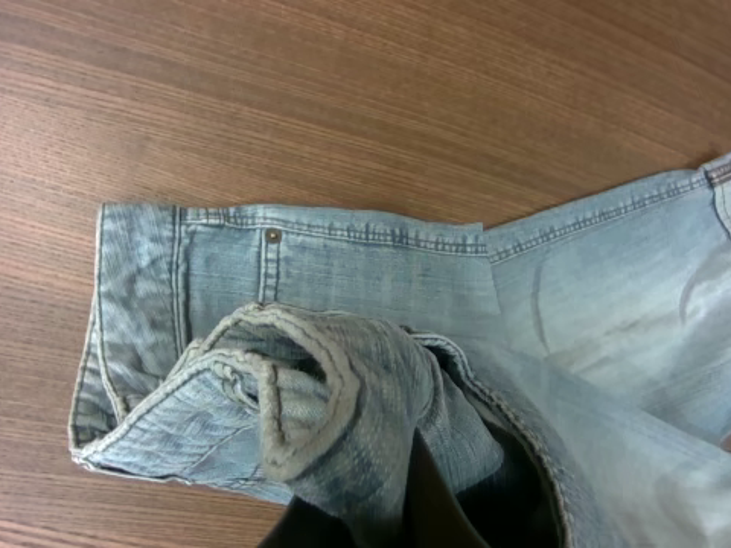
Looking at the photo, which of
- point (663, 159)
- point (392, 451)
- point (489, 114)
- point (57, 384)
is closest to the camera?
point (392, 451)

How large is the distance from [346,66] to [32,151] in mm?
187

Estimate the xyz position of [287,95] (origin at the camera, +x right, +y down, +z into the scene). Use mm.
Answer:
(-48, -110, 305)

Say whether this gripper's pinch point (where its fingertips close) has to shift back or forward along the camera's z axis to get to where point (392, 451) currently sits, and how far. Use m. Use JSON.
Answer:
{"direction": "back", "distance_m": 0.019}

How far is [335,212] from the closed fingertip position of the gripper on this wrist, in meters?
0.227

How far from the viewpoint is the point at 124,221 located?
0.929 ft

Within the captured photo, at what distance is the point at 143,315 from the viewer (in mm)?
285

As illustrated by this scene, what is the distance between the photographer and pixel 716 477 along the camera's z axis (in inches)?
14.10

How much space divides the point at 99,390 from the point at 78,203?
0.105m

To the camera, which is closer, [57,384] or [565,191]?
[57,384]

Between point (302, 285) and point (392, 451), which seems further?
point (302, 285)

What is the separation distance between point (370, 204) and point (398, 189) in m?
0.021

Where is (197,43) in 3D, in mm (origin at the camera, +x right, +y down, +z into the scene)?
(-100, -137, 295)

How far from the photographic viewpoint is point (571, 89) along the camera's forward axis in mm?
347

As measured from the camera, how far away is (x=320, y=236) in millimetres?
307

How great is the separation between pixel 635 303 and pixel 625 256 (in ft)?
0.117

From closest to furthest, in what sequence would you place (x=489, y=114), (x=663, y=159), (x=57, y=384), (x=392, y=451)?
(x=392, y=451), (x=57, y=384), (x=489, y=114), (x=663, y=159)

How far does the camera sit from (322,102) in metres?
0.309

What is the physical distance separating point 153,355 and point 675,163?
1.271 feet

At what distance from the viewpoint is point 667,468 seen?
13.76 inches

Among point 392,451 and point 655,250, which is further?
point 655,250

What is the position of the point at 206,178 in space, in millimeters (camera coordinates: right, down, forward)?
(-94, -56, 294)

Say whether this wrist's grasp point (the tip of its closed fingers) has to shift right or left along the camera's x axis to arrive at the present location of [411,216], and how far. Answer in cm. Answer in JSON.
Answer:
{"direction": "right", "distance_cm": 2.8}

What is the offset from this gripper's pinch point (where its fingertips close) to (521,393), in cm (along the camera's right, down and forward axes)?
(10.1, 4.5, 22.7)

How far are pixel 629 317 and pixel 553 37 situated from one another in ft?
0.684

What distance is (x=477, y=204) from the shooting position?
33.0cm

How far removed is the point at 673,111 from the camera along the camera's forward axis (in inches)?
14.38
